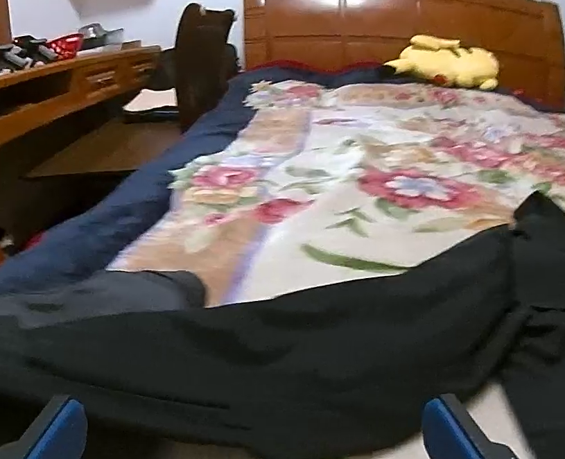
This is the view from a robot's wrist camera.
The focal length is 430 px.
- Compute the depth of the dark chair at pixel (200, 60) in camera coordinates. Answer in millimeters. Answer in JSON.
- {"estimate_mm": 1136}
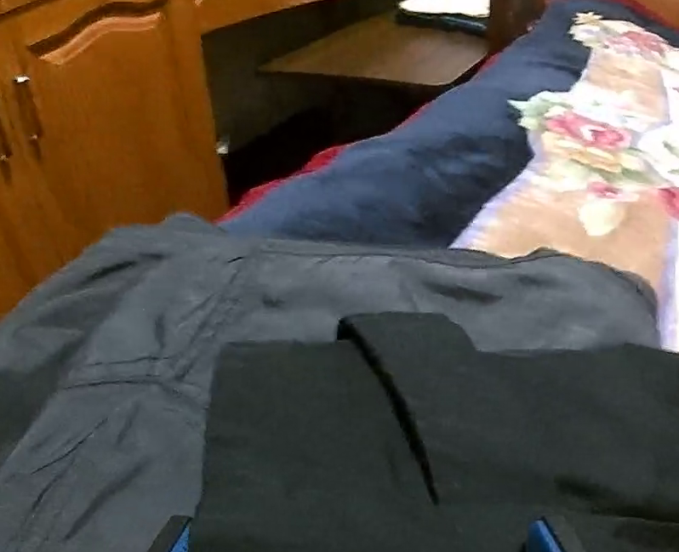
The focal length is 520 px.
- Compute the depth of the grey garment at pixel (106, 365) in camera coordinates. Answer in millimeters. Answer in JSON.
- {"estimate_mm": 168}
